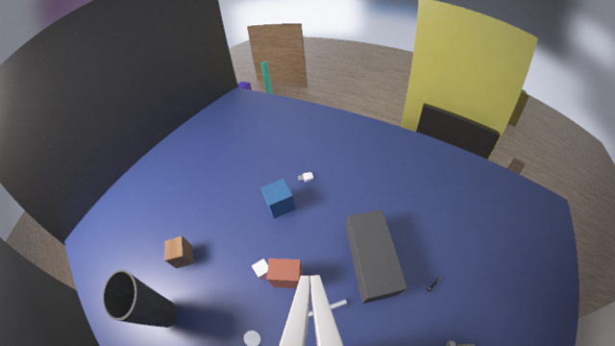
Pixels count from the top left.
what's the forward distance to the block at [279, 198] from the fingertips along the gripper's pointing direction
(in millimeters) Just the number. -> 225
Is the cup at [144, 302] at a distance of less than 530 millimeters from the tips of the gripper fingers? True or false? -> True
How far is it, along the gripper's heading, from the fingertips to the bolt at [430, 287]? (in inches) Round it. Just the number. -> 5
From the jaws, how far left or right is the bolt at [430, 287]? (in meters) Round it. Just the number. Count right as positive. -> +0.18
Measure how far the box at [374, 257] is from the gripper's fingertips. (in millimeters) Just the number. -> 170
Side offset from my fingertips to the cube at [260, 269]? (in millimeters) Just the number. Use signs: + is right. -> -72
